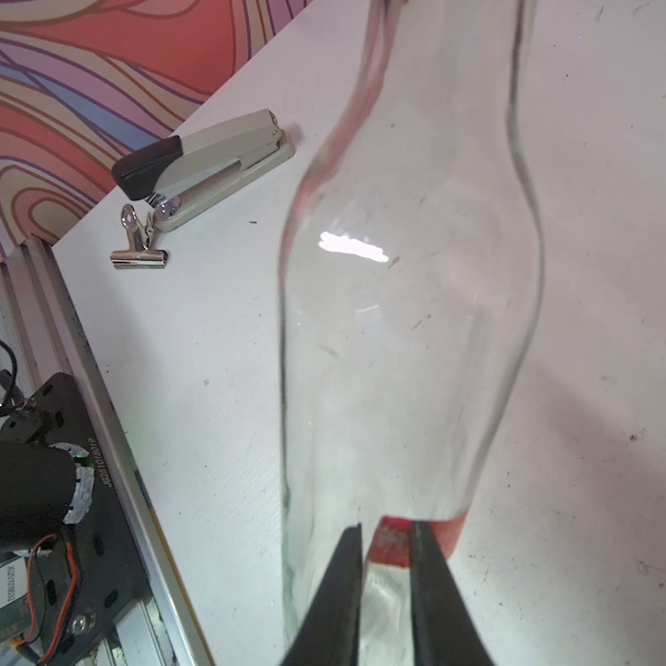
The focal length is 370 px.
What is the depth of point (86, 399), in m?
0.310
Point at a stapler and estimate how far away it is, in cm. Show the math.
Location: (182, 172)
Edges: (135, 201), (275, 117)
Apparent span = √((275 - 135)² + (201 - 117)²) = 163 px
Real span ≈ 14.2 cm
Distance from the camera = focal length · real span / apparent span = 370 · 14.2 / 163 = 32.2 cm
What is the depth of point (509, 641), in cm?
17.8
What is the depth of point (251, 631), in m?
0.213
